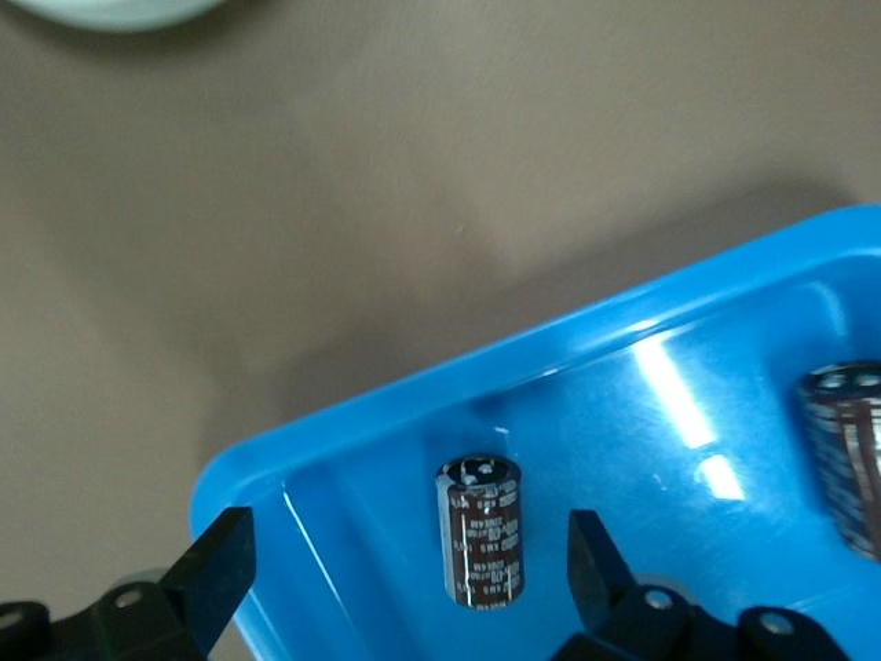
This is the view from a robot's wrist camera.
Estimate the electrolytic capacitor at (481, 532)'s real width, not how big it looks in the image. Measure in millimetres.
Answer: 28 millimetres
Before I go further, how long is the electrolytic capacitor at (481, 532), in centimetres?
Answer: 5.3 centimetres
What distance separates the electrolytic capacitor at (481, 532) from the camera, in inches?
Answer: 7.0 inches
